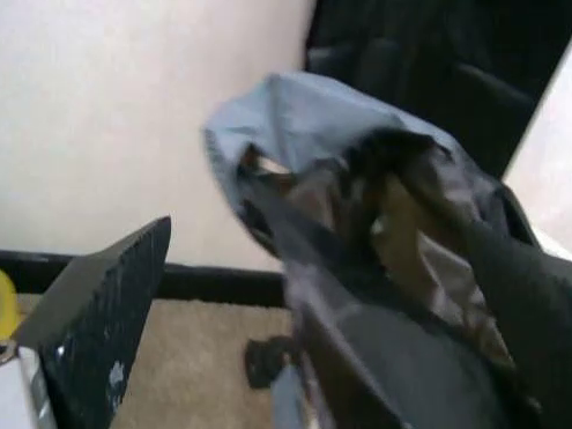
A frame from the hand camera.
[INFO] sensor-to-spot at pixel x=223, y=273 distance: 546 millimetres
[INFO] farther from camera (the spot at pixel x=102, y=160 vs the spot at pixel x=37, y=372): the spot at pixel x=102, y=160
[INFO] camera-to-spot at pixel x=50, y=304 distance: 80 millimetres
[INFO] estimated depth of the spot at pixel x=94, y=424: 81 millimetres
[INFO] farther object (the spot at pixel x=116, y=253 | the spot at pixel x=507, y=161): the spot at pixel x=507, y=161
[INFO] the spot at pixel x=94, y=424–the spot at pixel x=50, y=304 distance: 22 millimetres
